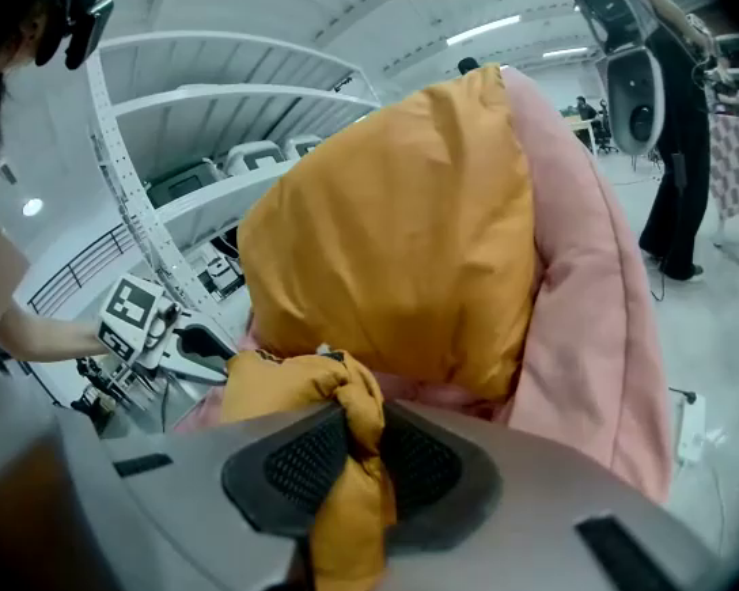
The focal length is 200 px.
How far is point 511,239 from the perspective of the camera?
14.8cm

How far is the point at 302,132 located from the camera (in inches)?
52.03

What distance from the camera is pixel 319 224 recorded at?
231mm

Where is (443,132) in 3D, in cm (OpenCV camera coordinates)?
(6.7, -14.7, 15.2)

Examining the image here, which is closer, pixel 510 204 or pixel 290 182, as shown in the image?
pixel 510 204

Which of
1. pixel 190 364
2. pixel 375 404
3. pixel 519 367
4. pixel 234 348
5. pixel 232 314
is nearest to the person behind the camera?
pixel 375 404

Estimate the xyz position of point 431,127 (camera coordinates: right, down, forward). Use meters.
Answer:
(0.058, -0.159, 0.158)

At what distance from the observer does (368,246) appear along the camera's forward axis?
8.24 inches

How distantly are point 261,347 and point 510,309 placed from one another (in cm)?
44.2

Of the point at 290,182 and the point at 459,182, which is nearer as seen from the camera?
the point at 459,182

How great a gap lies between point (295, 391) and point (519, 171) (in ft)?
0.788

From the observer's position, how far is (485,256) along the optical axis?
154mm

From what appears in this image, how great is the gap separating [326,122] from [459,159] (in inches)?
71.52

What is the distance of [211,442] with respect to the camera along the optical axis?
45mm

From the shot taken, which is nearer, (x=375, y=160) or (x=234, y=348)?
(x=375, y=160)

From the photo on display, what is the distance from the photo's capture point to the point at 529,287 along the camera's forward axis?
161 millimetres

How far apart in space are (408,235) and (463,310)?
0.085 metres

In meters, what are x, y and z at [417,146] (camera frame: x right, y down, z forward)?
(0.045, -0.139, 0.165)

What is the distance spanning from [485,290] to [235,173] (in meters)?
1.050

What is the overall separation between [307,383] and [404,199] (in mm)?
171

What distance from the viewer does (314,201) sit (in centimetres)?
22.8

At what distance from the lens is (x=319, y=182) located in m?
0.220

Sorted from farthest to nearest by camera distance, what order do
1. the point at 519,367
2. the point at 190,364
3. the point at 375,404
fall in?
the point at 190,364 → the point at 519,367 → the point at 375,404
